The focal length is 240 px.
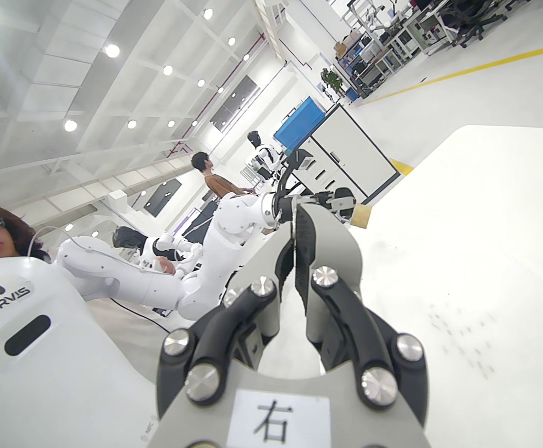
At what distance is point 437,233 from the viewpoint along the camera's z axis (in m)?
0.425

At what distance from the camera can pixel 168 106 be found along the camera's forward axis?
564.0 centimetres

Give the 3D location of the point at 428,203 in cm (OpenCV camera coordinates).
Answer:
(34.5, -4.5, 49.8)

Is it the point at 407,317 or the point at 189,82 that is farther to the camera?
the point at 189,82

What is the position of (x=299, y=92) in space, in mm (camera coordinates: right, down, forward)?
(784, -3478, 6181)

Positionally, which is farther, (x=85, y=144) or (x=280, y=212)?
(x=85, y=144)

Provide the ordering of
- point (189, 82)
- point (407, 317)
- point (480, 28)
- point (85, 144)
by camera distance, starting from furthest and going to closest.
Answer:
point (189, 82)
point (85, 144)
point (480, 28)
point (407, 317)

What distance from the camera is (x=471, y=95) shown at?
211.9 centimetres

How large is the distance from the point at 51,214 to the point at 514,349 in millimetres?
5590

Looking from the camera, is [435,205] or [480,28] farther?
[480,28]

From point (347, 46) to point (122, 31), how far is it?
4.215 metres

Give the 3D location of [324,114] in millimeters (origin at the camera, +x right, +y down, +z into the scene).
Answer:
(552, -1109, 2355)

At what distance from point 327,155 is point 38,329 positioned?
7.537 feet

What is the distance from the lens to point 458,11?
2854 millimetres

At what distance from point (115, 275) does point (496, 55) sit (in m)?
3.692

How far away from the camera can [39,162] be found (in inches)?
144.44

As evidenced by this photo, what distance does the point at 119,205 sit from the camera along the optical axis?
504.5 centimetres

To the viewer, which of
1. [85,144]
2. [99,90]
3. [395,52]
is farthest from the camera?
[395,52]

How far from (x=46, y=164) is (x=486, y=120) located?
5.812 m

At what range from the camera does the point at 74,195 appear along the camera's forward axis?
14.862 feet

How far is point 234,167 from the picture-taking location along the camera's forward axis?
6531 mm

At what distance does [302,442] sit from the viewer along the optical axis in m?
0.049

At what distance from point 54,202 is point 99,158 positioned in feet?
3.894
